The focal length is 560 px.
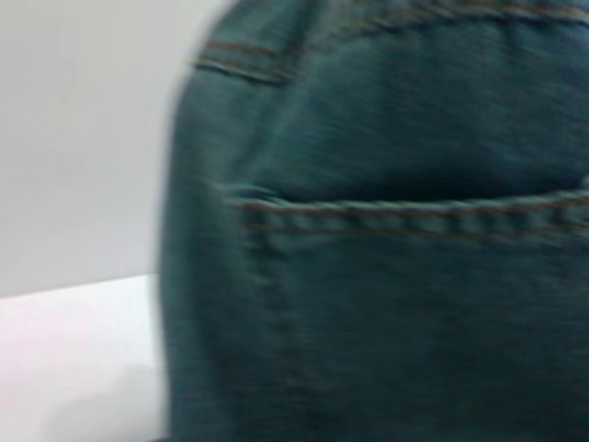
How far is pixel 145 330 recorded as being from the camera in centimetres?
38.6

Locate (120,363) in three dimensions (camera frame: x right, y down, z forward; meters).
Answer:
(-0.101, 0.084, 0.338)

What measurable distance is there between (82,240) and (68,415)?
167mm

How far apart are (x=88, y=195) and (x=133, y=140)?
53 mm

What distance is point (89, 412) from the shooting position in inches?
11.30

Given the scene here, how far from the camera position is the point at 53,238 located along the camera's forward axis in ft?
1.309

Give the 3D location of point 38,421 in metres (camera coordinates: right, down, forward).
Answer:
(-0.120, 0.095, 0.271)

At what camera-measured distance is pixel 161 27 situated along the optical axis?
41.2 cm

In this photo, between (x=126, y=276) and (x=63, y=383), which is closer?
(x=63, y=383)

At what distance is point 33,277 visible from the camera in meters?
0.397

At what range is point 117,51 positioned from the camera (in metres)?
0.390

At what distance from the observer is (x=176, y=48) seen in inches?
16.84

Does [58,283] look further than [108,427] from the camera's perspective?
Yes

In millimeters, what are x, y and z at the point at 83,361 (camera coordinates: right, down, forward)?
(-120, 81, 332)

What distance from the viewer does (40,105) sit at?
0.359 meters

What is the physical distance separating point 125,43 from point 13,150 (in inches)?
4.17

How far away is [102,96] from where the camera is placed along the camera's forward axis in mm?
392

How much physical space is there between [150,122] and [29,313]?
162 mm

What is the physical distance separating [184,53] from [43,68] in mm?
115

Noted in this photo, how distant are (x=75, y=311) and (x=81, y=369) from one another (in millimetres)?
77
